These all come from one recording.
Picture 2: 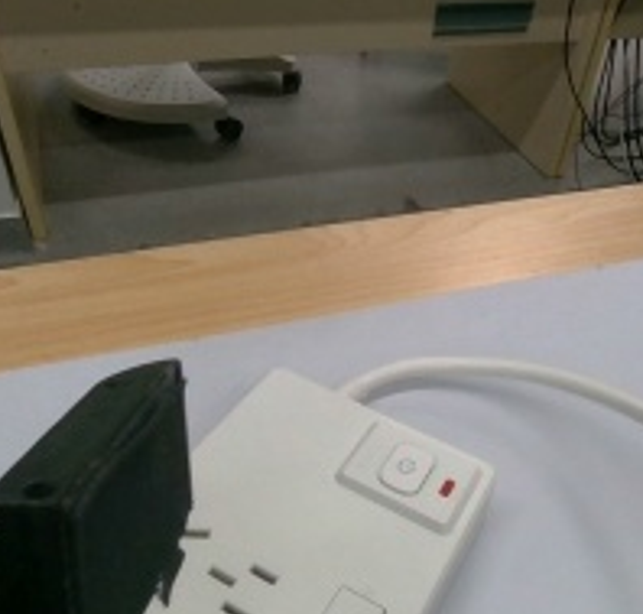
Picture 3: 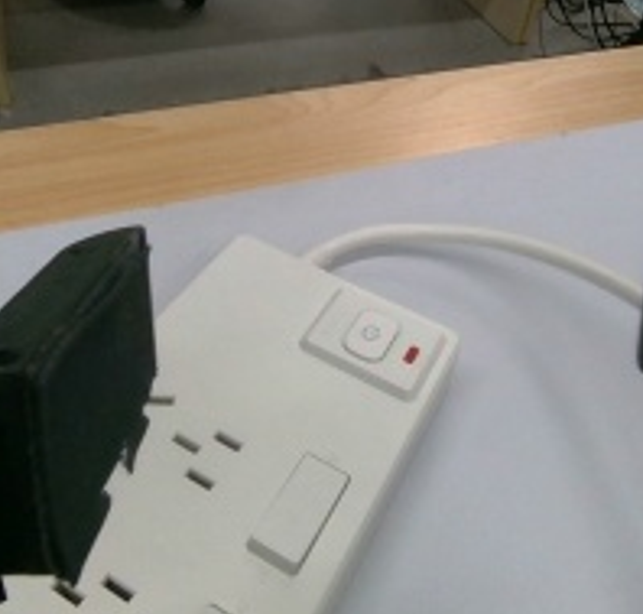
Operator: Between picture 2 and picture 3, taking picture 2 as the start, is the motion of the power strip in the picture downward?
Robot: No
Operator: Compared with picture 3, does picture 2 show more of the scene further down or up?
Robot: Up
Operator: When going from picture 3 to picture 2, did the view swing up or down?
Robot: Up
